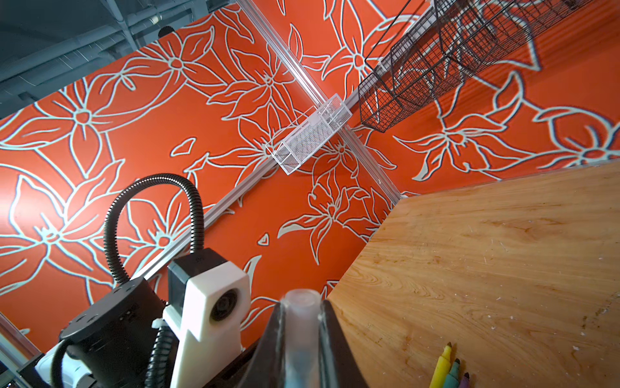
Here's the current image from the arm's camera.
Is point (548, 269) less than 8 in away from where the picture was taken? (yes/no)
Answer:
No.
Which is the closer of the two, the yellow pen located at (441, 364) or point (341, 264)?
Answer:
yellow pen located at (441, 364)
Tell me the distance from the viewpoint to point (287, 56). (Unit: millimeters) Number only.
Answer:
824
